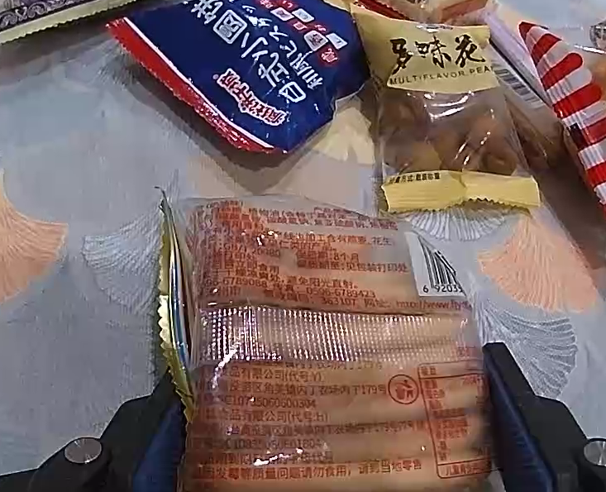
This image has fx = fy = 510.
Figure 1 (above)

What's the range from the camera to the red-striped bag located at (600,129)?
16.3 centimetres

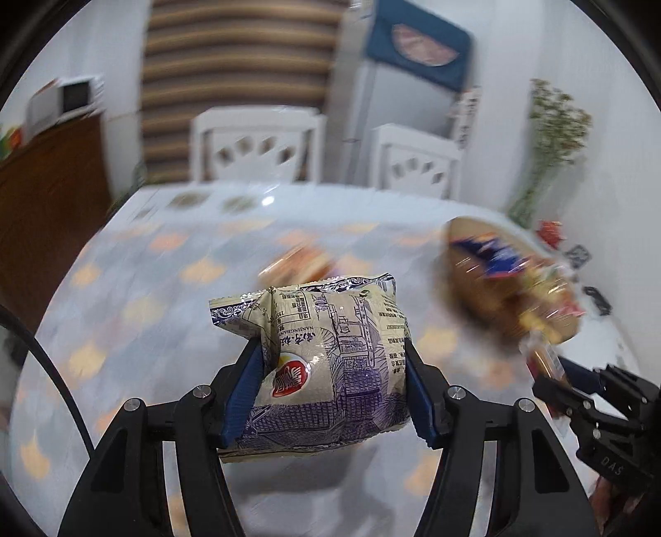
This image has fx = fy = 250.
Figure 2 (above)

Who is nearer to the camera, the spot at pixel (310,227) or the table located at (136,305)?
The table located at (136,305)

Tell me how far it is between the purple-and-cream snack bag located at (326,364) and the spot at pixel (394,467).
14.6 centimetres

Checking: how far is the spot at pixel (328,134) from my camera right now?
129.1 centimetres

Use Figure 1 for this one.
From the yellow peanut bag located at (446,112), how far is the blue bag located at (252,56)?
7.2 centimetres

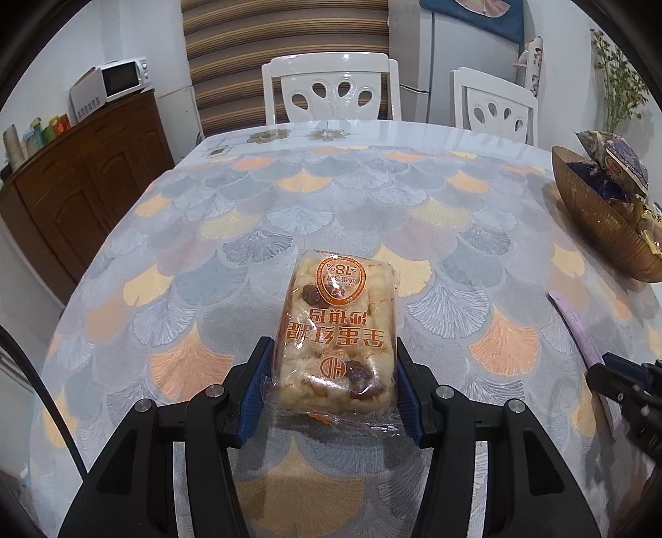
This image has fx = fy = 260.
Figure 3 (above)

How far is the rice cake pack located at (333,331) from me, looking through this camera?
9.5 centimetres

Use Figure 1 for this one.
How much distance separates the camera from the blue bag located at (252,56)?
17.3 centimetres

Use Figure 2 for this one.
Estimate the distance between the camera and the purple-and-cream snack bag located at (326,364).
9.0 centimetres

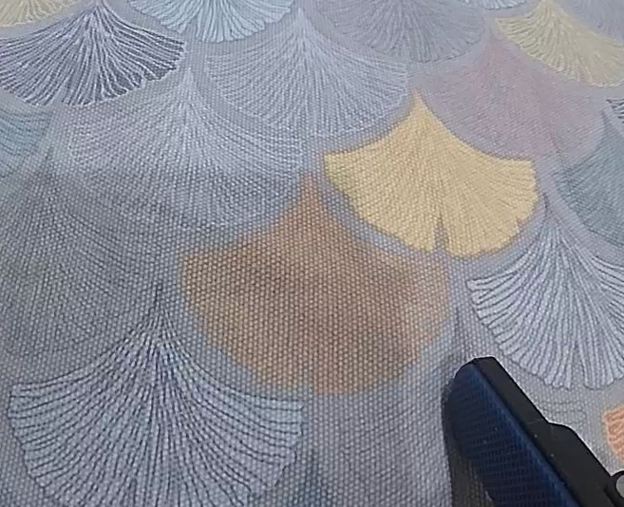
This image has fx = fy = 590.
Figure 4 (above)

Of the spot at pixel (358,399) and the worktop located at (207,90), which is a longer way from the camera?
The worktop located at (207,90)

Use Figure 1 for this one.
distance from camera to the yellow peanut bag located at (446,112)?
17.2 centimetres

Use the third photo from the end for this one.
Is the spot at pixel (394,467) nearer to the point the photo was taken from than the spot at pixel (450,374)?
Yes

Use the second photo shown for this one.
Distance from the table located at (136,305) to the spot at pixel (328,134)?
137.4 centimetres

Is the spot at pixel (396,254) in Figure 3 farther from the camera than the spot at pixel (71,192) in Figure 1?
Yes

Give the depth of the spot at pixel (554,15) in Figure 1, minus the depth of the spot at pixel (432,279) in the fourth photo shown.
19.1 centimetres

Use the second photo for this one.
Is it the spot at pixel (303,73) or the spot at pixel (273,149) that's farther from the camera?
The spot at pixel (303,73)

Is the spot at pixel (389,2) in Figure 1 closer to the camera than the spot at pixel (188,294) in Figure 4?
No

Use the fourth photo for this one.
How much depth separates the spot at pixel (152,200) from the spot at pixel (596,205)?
2.2 centimetres

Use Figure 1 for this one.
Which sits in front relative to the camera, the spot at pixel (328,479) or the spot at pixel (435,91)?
The spot at pixel (328,479)

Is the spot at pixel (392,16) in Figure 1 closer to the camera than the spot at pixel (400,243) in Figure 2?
Yes

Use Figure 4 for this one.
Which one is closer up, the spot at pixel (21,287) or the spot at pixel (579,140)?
The spot at pixel (21,287)

